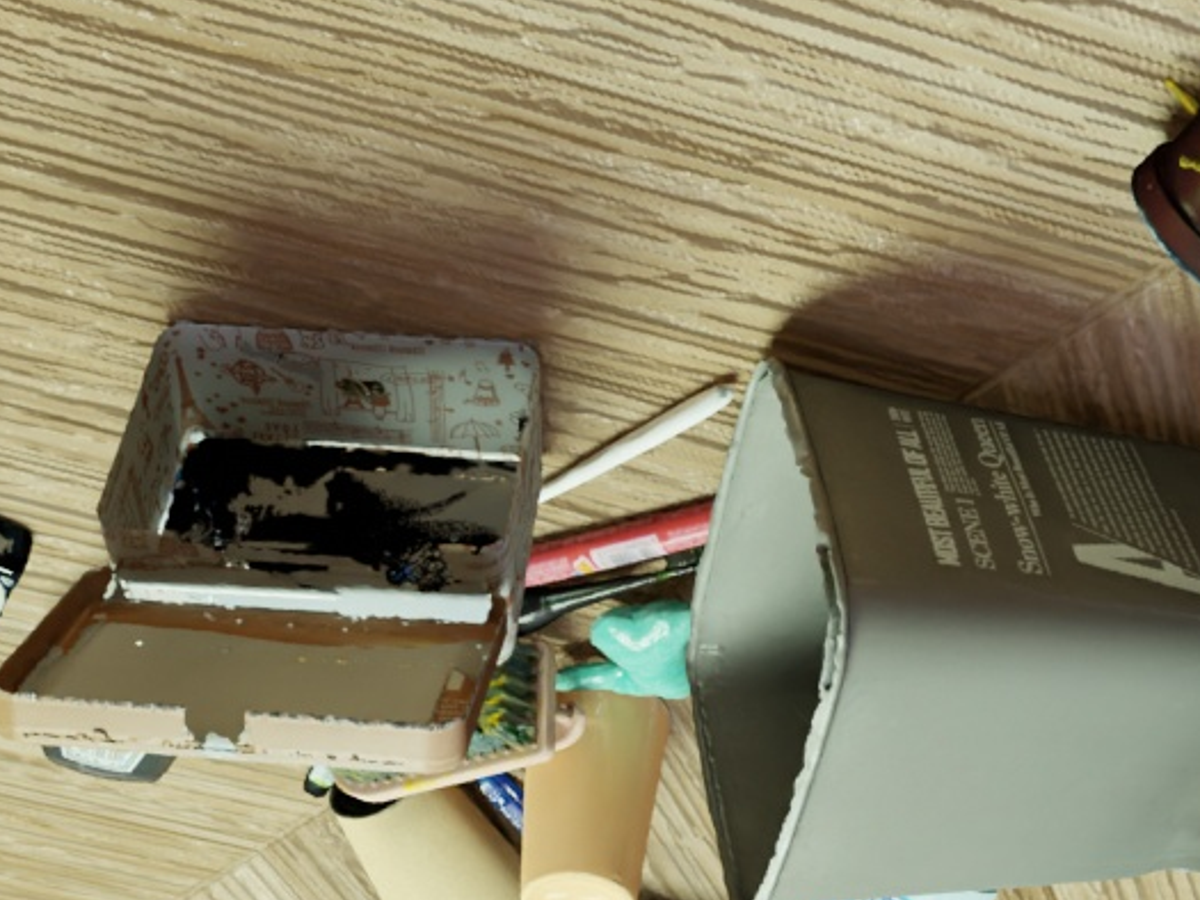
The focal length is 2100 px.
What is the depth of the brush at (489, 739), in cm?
107.8
